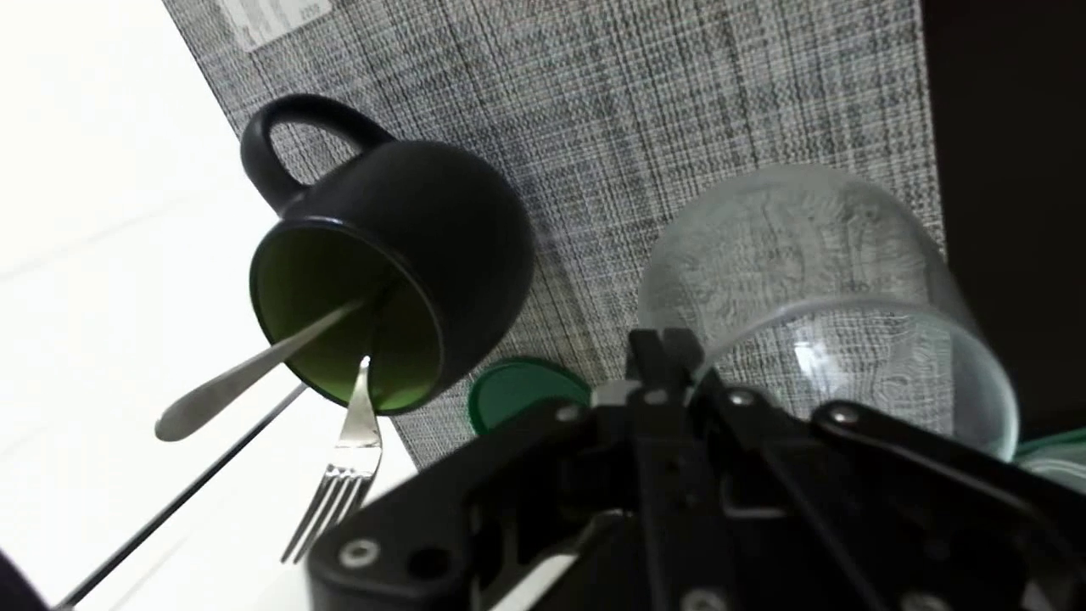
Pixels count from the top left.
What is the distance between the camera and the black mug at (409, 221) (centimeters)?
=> 22.8 cm
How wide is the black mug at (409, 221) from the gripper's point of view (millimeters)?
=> 103 mm
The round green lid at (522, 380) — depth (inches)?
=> 14.5 in
